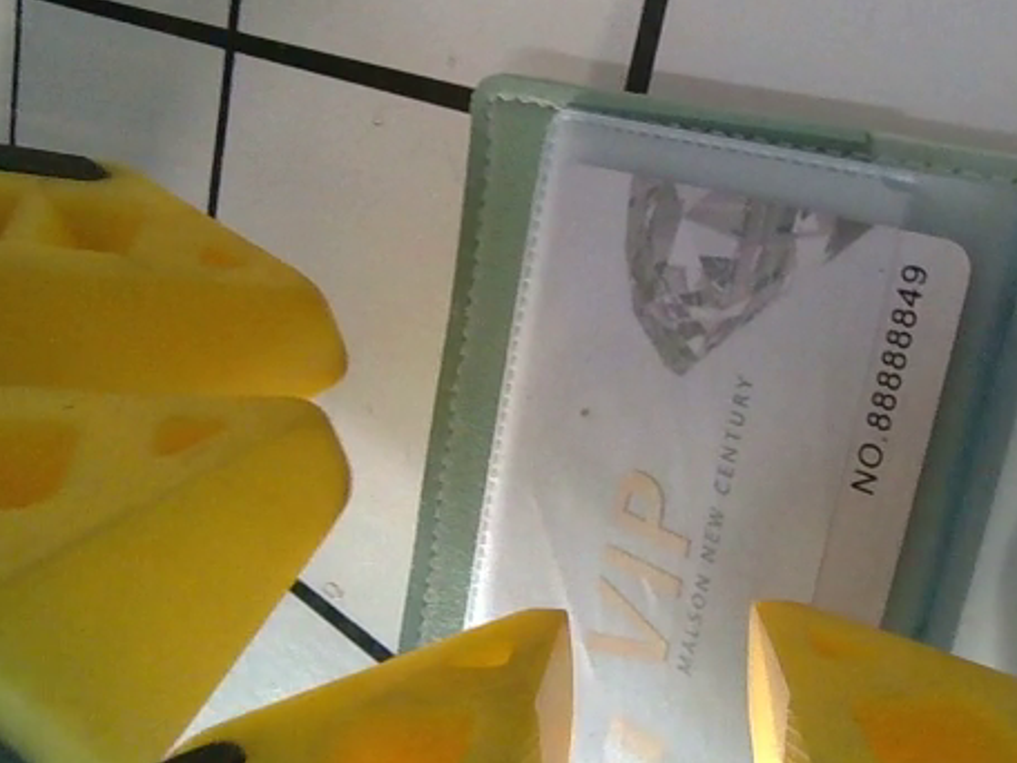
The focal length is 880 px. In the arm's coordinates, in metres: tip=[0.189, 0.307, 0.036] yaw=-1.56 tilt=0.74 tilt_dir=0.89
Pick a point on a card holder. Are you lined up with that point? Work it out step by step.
Card holder: pixel (482, 295)
Where the gripper would land, going straight down: (730, 609)
Offset right in the picture ~ -0.044 m
Offset up in the picture ~ 0.038 m
Picture right, in the arm's axes = (cos(yaw), sin(yaw)) = (cos(-1.56), sin(-1.56)) = (0.011, -1.000)
Picture up, in the arm's axes = (-sin(yaw), cos(yaw)) = (1.000, 0.011)
Move = offset right * picture right + offset up * picture up = -0.044 * (0.011, -1.000) + 0.038 * (1.000, 0.011) = (0.038, 0.044) m
New position = tip + move = (0.189, 0.307) + (0.038, 0.044) = (0.227, 0.351) m
Distance to move = sqrt(0.038**2 + 0.044**2) = 0.058 m
Lined up (within 0.02 m)? 0.058 >= 0.02, so no
